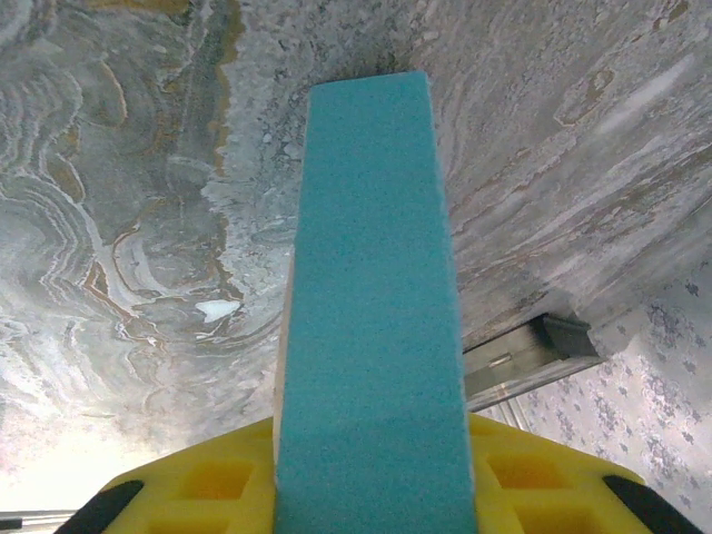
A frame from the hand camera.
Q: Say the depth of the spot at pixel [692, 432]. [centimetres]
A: Approx. 46.7 centimetres
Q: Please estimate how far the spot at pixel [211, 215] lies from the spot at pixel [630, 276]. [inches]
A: Approx. 14.0 inches
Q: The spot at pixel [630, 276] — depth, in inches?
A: Approx. 14.2 inches
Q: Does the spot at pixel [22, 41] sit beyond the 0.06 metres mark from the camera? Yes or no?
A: Yes
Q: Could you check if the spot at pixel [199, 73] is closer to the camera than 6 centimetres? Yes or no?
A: No
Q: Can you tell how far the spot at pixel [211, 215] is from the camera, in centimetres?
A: Approx. 13.4 centimetres
